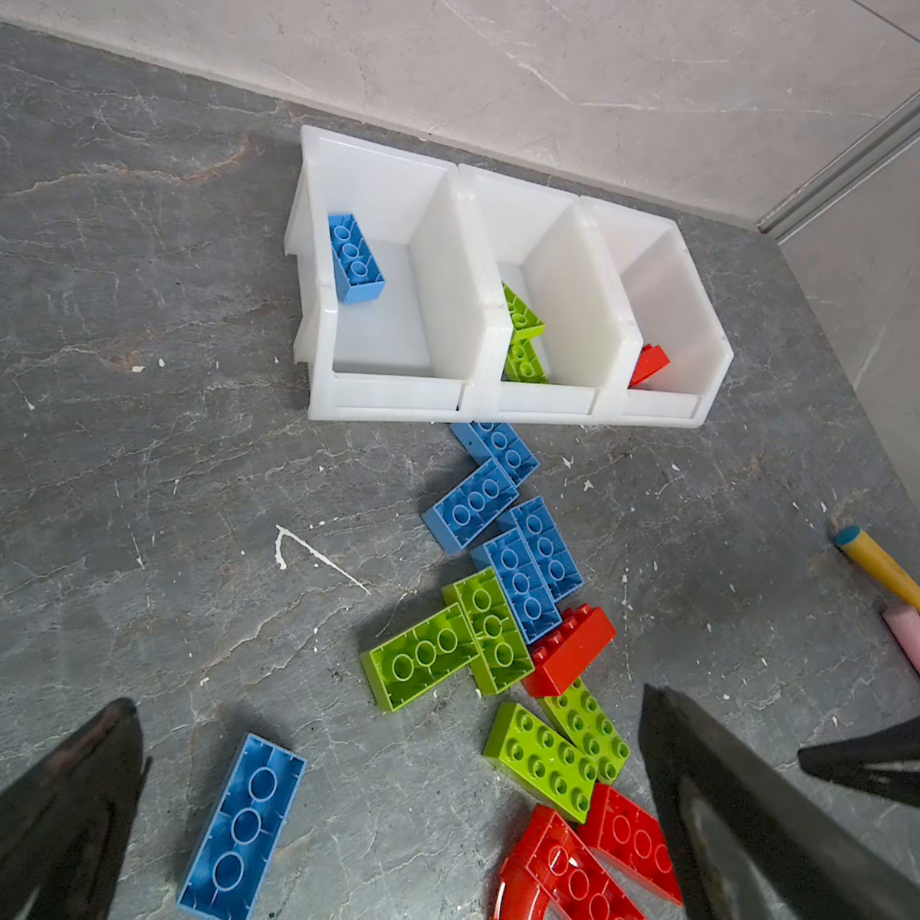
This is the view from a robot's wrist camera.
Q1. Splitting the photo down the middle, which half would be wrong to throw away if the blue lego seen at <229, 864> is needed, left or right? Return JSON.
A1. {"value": "left"}

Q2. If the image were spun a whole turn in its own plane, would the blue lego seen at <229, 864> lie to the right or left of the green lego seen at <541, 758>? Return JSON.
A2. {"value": "left"}

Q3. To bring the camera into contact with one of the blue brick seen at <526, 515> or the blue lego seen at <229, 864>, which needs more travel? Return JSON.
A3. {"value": "the blue brick"}

